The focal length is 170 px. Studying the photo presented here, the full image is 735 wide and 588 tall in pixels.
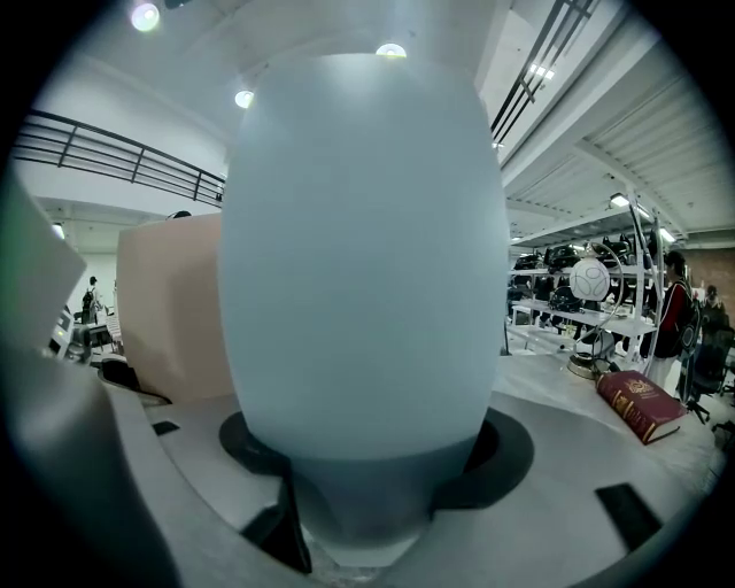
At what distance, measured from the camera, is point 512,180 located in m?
1.67

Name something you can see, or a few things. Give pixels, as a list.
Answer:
- red book [636, 403]
- pink box [165, 304]
